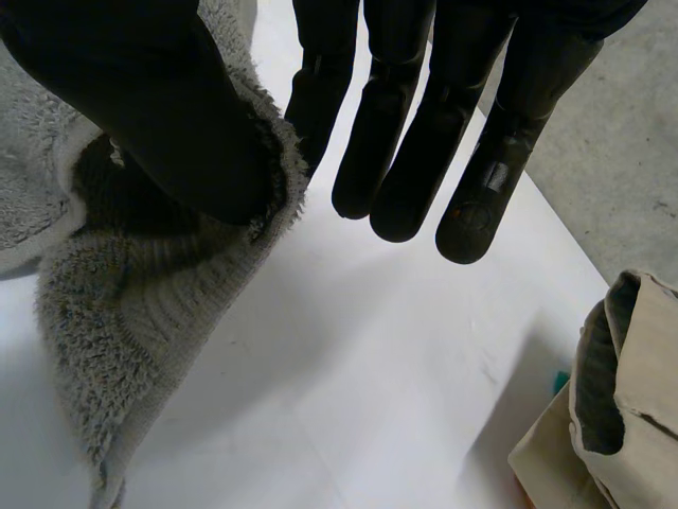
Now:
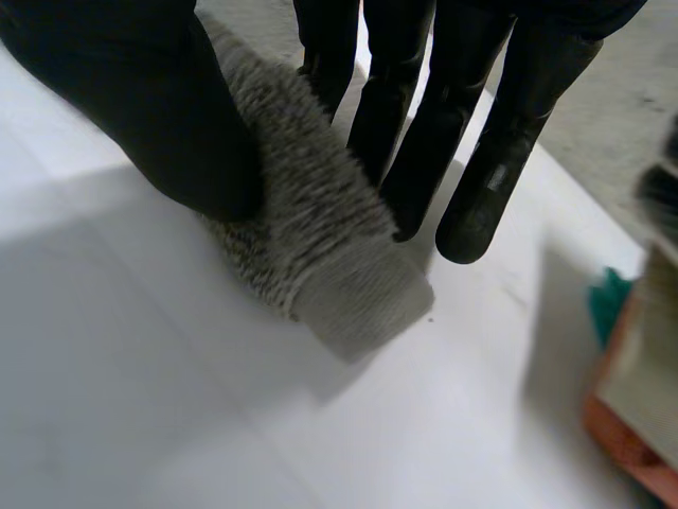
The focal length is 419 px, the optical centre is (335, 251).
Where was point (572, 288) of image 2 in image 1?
[543, 371]
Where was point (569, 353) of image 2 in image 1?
[521, 423]
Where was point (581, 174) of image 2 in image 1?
[596, 256]
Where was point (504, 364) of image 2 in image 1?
[465, 426]
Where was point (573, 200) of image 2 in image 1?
[578, 284]
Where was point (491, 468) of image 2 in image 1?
[436, 490]
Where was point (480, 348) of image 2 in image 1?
[450, 413]
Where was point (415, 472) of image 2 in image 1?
[390, 483]
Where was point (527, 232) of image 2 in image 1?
[517, 320]
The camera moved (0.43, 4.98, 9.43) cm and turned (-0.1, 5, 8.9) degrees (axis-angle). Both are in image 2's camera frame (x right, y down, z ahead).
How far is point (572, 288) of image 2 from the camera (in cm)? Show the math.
Same point in image 1: (543, 371)
Lens distortion: small
Without the rotation = (543, 371) rotated by (0.1, -5, -8.9) degrees = (514, 336)
Parallax in x = 514 - 572 = -58 px
Pixels from centre = 514 - 335 = 179 px
Depth = (focal length × move right - pixels from centre × move ahead) / parallax = (419 × 0.43 - 179 × 9.43) / (-58) = (180.17 - 1687.97) / (-58) = -1507.8 / (-58) = 26.0 cm
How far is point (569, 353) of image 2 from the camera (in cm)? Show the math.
Same point in image 1: (521, 423)
Lens distortion: small
Without the rotation = (521, 423) rotated by (0.1, -5, -8.9) degrees = (502, 389)
Parallax in x = 502 - 569 = -67 px
Pixels from centre = 502 - 335 = 167 px
Depth = (focal length × move right - pixels from centre × move ahead) / parallax = (419 × 0.43 - 167 × 9.43) / (-67) = (180.17 - 1574.81) / (-67) = -1394.64 / (-67) = 20.8 cm
